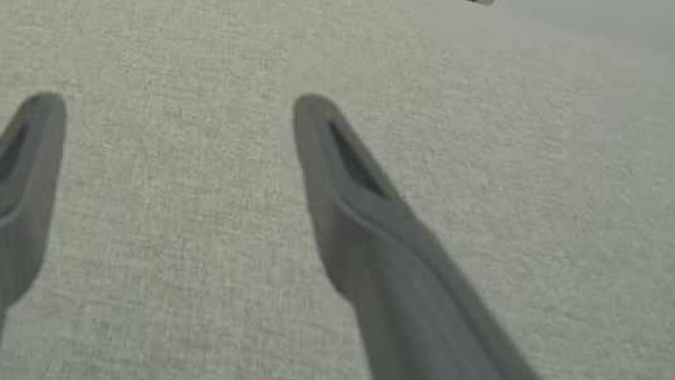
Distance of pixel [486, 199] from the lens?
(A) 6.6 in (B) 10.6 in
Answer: (B) 10.6 in
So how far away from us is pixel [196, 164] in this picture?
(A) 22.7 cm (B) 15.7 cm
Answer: (A) 22.7 cm
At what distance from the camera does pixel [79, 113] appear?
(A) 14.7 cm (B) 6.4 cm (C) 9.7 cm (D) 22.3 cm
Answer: (D) 22.3 cm
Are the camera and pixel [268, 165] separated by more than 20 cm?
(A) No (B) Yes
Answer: (B) Yes
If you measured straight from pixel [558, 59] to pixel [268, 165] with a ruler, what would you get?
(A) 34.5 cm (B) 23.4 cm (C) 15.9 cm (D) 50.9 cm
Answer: (B) 23.4 cm
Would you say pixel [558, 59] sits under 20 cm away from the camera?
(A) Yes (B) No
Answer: (B) No
